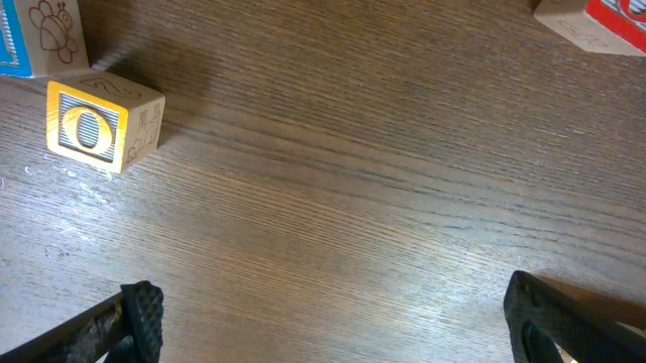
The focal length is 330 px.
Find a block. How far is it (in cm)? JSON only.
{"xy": [104, 110], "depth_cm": 12.4}
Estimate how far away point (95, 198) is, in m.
0.177
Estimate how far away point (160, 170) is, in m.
0.168
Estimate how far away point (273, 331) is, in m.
0.214
